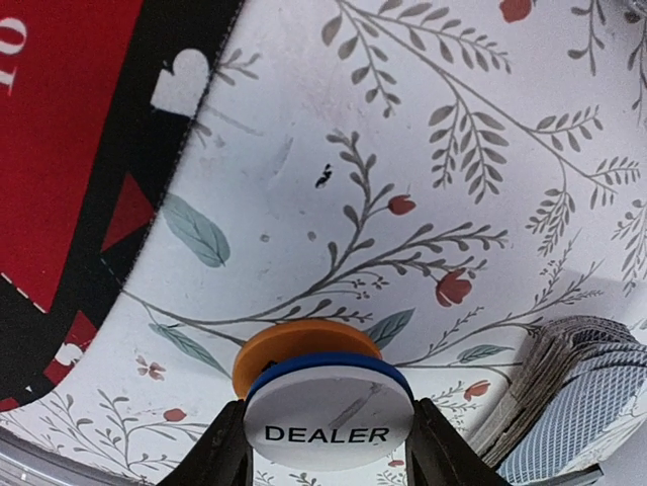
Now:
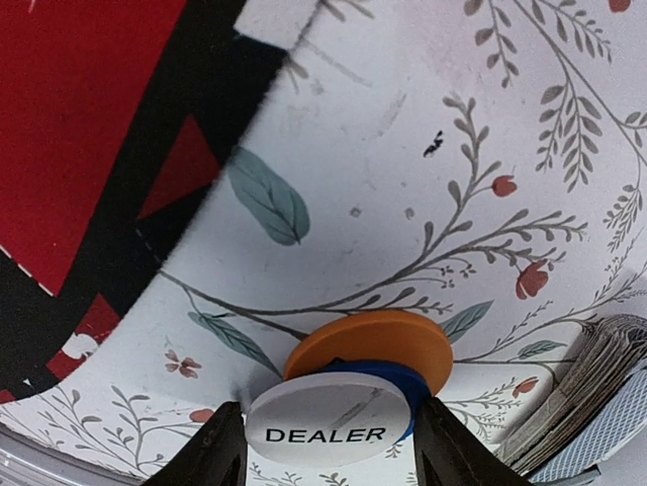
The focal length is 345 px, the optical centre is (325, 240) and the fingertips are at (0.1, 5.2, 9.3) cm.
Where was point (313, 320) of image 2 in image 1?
[248, 328]
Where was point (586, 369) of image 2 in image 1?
[532, 371]
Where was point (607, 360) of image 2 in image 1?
[551, 363]
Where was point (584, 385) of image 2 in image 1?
[532, 387]
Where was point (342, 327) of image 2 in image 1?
[272, 334]
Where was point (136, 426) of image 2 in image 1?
[122, 427]
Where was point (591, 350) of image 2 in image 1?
[535, 353]
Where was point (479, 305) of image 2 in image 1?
[400, 313]
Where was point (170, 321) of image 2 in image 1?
[136, 331]
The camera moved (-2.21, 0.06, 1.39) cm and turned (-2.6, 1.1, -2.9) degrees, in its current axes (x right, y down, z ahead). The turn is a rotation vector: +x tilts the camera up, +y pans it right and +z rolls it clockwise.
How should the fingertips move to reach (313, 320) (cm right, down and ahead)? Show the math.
In image 1: (248, 328)
Lens distortion: small
Without the rotation = (248, 328) rotated by (2.6, -1.1, 2.9) degrees = (238, 308)
Shift in x = 238 − 313 = -75 px
Pixels from centre = 238 − 325 = -87 px
Depth = (focal length × move right − pixels from centre × move ahead) ÷ shift = (345 × (-2.21) − (-87) × 1.39) ÷ (-75) = (-762.45 − (-120.93)) ÷ (-75) = -641.52 ÷ (-75) = 8.6 cm
Right of the camera = (x − centre x) × depth ÷ focal length = (313 − 325) × 8.6 ÷ 345 = -0.3 cm
Down from the camera = (y − centre y) × depth ÷ focal length = (320 − 240) × 8.6 ÷ 345 = 2.0 cm
Offset = (right, down, depth) − fingertips = (-0.3, 2.0, 8.6) − (0.1, 5.2, 9.3) = (-0.4, -3.2, -0.7) cm
Would the fingertips close on that exact spot? no
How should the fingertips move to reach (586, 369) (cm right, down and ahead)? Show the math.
In image 1: (532, 371)
Lens distortion: too large to triangulate
Estimated depth ≈ 9.1 cm
Right of the camera ≈ 9.2 cm
Down from the camera ≈ 4.5 cm
Offset = (right, down, depth) − fingertips = (9.2, 4.5, 9.1) − (0.1, 5.2, 9.3) = (9.1, -0.7, -0.2) cm
Would the fingertips close on that exact spot? no
